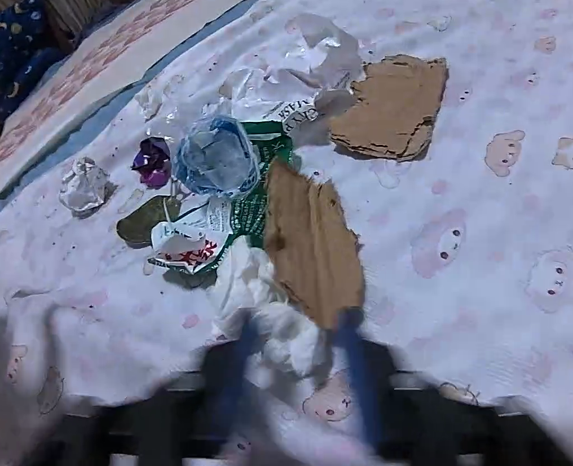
Which of the two, the crumpled white tissue wad at pixel x=291, y=331 or the torn brown cardboard strip at pixel x=313, y=241, is further from the camera?
Answer:
the torn brown cardboard strip
What distance is the surface at x=538, y=244 from the camera at, in centimetres?
Answer:
about 12.1 cm
Could you work out the distance between the surface at x=546, y=352 and the crumpled white tissue wad at pixel x=291, y=331, in centimetres?
Answer:
about 9.9 cm
what is distance of the surface at x=546, y=352 to the camera
I need it in centimetres.
Answer:
about 9.6 cm
Say how far the torn brown cardboard strip at pixel x=313, y=241 is from the surface at x=538, y=244. I need it in centimetres.
Answer:
about 10.3 cm
Can you tell if the surface at x=84, y=277 is more than 54 cm away from the camera? Answer yes or no.
Answer:
no
Would the surface at x=16, y=193 be more than 90 cm from the camera in this shot? Answer yes or no.
Answer:
no
Would you say the surface at x=286, y=185 lies more than 10 cm from where the camera is? Answer yes or no.
Answer:
yes
